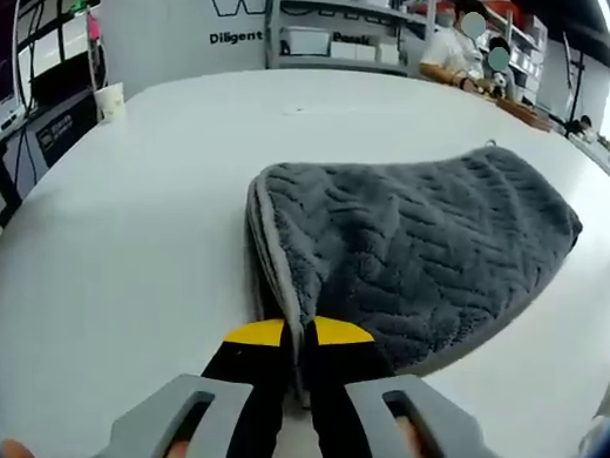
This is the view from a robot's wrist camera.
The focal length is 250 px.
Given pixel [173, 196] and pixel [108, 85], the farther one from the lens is pixel [108, 85].
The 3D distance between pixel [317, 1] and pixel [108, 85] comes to eighty-three inches.
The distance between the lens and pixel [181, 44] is sixty-seven inches.
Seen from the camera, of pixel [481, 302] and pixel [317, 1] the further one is pixel [317, 1].
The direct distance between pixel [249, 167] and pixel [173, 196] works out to three inches.
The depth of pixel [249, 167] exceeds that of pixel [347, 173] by three inches.
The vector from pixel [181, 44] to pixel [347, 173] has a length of one hundred three inches.
